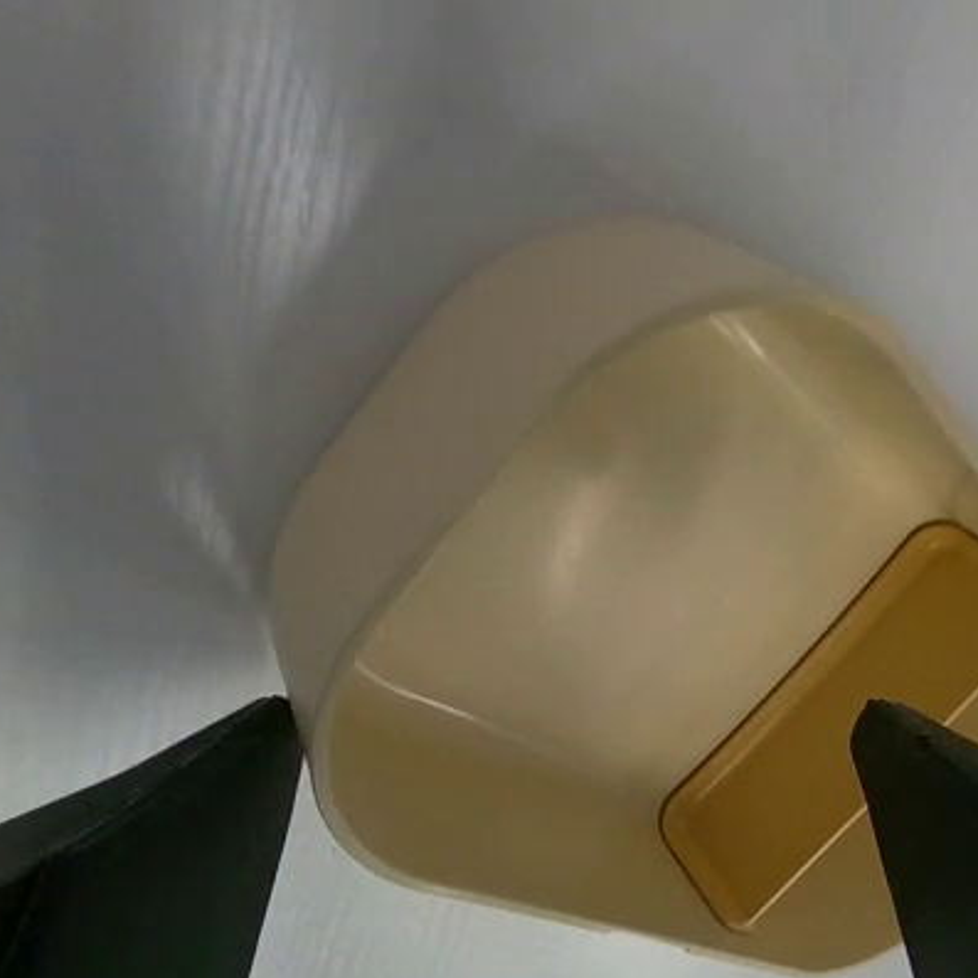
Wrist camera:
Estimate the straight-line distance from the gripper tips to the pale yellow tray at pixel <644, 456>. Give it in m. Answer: 0.049 m
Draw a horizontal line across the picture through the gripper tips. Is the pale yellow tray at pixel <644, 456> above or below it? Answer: above
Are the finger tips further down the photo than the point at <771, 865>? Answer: no
